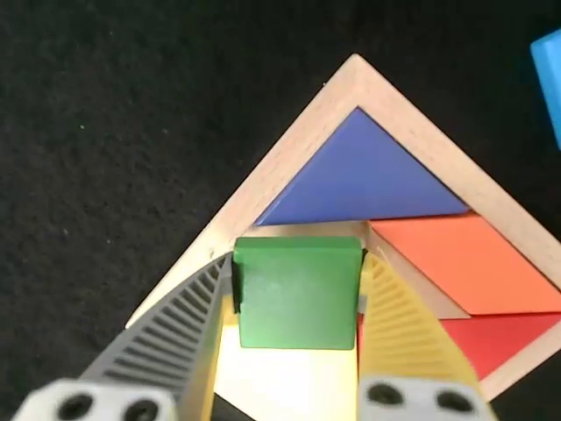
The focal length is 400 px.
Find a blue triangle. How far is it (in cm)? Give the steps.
Location: (361, 175)
Edge pixels: (355, 109), (361, 219)
Span in the image = sqrt((361 - 355)**2 + (219 - 109)**2) = 110 px
Actual span ~ 3.5 cm
Distance from the camera = focal length * actual span / span in the image = 400 * 3.5 / 110 = 12.7 cm
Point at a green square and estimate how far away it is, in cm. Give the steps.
Location: (299, 281)
Edge pixels: (240, 292), (357, 292)
Span in the image = 357 - 240 = 117 px
Actual span ~ 3.5 cm
Distance from the camera = focal length * actual span / span in the image = 400 * 3.5 / 117 = 12.0 cm
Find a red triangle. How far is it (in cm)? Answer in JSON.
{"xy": [489, 339], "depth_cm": 14.0}
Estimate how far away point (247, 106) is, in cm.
12.1
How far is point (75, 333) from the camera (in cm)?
14.8
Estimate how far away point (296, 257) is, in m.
0.12
